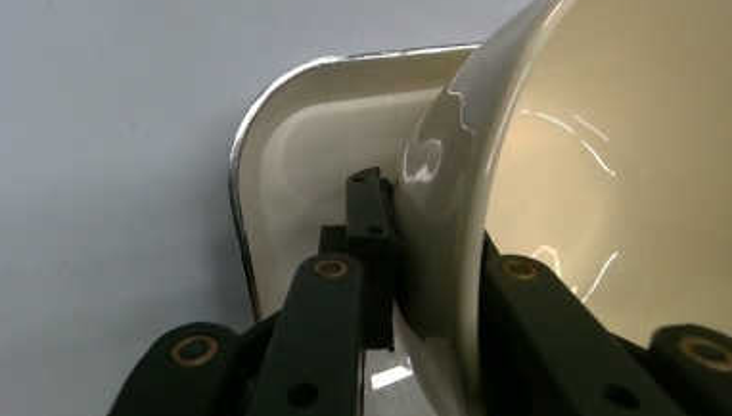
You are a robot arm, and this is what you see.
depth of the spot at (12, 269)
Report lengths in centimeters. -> 9.7 cm.
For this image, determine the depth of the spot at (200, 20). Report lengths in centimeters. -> 10.6 cm.
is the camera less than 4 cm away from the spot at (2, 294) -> No.
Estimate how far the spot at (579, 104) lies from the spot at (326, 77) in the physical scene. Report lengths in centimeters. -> 6.5 cm.
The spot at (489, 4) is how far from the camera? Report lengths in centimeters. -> 13.6 cm.
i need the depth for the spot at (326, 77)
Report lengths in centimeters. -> 10.8 cm.
